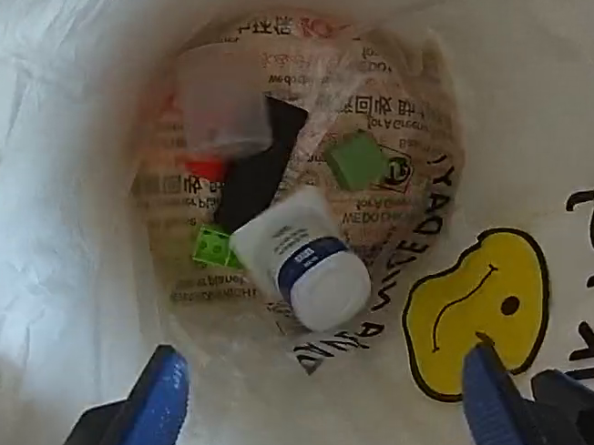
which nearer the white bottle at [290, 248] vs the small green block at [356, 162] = white bottle
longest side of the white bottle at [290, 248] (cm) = 7.9
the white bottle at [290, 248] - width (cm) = 5.4
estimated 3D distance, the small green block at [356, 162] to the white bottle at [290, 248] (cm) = 8.4
